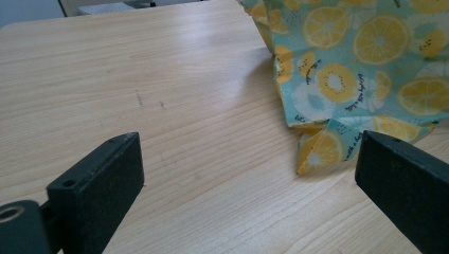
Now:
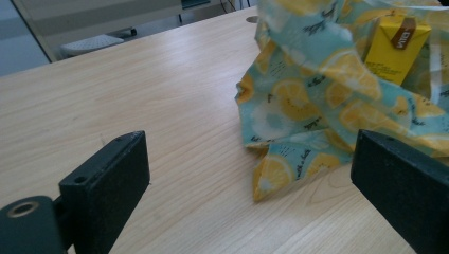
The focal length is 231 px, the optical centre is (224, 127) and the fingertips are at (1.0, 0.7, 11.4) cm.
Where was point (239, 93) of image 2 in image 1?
[278, 72]
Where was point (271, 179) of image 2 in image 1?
[321, 155]
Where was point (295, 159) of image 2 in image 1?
[349, 139]
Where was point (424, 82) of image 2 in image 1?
out of view
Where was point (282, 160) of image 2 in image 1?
[337, 138]
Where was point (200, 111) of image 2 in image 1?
[239, 82]
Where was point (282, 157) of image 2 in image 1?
[337, 134]
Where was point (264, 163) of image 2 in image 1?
[318, 137]
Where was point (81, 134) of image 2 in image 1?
[115, 87]
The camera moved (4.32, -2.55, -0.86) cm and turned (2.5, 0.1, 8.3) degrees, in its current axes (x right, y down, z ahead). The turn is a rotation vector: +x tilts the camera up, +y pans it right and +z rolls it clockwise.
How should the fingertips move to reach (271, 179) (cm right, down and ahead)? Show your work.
Match in image 1: (321, 155)
Lens distortion: small
With the camera's turn undone = (321, 155) rotated by (-2.5, -0.1, -8.3) degrees = (325, 151)
Shift in x = 325 - 271 = 54 px
Pixels from centre = 325 - 224 = 101 px
Depth = (focal length * move right - pixels from centre * move ahead) / shift = (231 * 4.32 - 101 * (-0.86)) / 54 = (997.92 - (-86.86)) / 54 = 1084.78 / 54 = 20.1 cm
Right of the camera = (x - centre x) * depth / focal length = (271 - 224) * 20.1 / 231 = 4.1 cm
Down from the camera = (y - centre y) * depth / focal length = (179 - 127) * 20.1 / 231 = 4.5 cm
Offset = (right, down, depth) - fingertips = (4.1, 4.5, 20.1) - (1.0, 0.7, 11.4) = (3.1, 3.8, 8.7) cm
Between the fingers? no
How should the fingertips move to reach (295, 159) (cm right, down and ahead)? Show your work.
Match in image 1: (349, 139)
Lens distortion: small
With the camera's turn undone = (349, 139) rotated by (-2.5, -0.1, -8.3) degrees = (350, 131)
Shift in x = 350 - 295 = 55 px
Pixels from centre = 350 - 224 = 126 px
Depth = (focal length * move right - pixels from centre * move ahead) / shift = (231 * 4.32 - 126 * (-0.86)) / 55 = (997.92 - (-108.36)) / 55 = 1106.28 / 55 = 20.1 cm
Right of the camera = (x - centre x) * depth / focal length = (295 - 224) * 20.1 / 231 = 6.2 cm
Down from the camera = (y - centre y) * depth / focal length = (159 - 127) * 20.1 / 231 = 2.8 cm
Offset = (right, down, depth) - fingertips = (6.2, 2.8, 20.1) - (1.0, 0.7, 11.4) = (5.2, 2.1, 8.7) cm
Between the fingers? no
